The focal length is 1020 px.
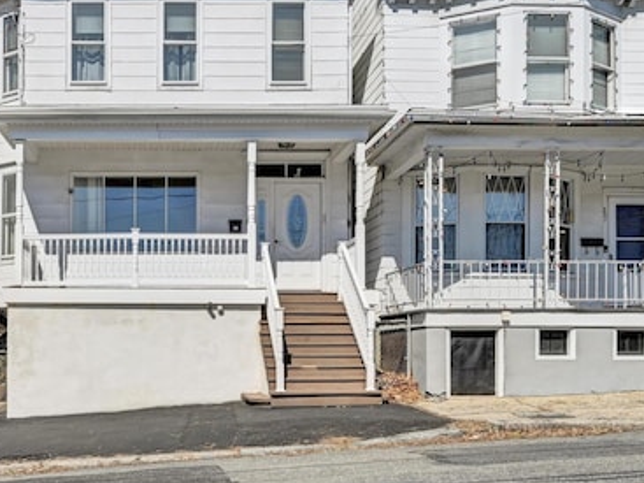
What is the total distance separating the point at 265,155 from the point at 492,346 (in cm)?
554

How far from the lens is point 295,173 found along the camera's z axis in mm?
19419

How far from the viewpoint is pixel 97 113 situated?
55.4 ft

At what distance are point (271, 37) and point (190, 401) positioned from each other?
6738 mm

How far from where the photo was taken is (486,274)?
18.9 metres

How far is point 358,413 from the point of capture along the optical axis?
14.1 metres

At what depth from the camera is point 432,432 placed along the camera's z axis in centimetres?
1248

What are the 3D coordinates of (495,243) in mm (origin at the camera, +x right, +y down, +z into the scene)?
(3255, 23, 19503)

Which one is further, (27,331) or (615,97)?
(615,97)

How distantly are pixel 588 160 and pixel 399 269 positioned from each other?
403cm

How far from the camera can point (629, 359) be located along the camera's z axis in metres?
17.0

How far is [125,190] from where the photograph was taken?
18.9 metres

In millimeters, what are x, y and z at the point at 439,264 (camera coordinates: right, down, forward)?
(1923, 368, 16996)

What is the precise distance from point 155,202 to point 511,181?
676 centimetres

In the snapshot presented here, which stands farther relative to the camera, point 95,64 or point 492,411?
point 95,64

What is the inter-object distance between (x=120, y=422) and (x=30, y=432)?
130cm

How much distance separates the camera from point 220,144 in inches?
708

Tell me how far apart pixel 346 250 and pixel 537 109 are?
459cm

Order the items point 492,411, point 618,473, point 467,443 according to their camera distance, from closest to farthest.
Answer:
1. point 618,473
2. point 467,443
3. point 492,411

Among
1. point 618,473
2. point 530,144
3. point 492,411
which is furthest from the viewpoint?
point 530,144

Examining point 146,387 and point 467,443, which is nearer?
point 467,443

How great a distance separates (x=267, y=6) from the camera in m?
18.4

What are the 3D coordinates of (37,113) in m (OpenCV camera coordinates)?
(-4.82, -2.17, 16.87)
